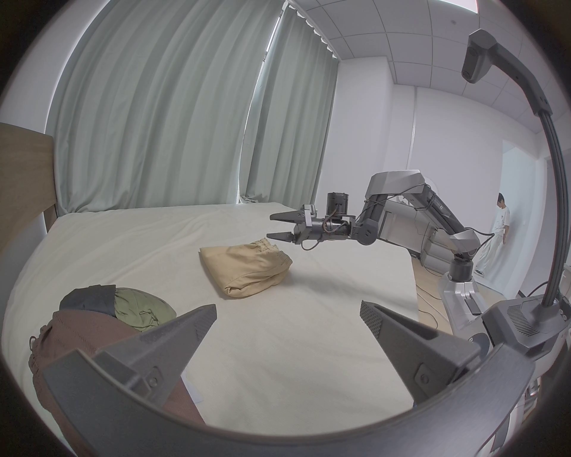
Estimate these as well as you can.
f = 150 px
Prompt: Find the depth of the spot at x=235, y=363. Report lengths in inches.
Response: 8 inches

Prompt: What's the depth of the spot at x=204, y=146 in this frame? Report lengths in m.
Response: 1.02 meters

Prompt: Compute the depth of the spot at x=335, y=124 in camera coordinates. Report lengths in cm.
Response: 199 centimeters

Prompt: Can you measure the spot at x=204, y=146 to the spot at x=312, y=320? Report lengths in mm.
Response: 1292 millimeters

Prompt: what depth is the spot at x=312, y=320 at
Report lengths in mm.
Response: 332 millimeters

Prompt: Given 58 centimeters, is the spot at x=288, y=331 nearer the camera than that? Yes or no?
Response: Yes

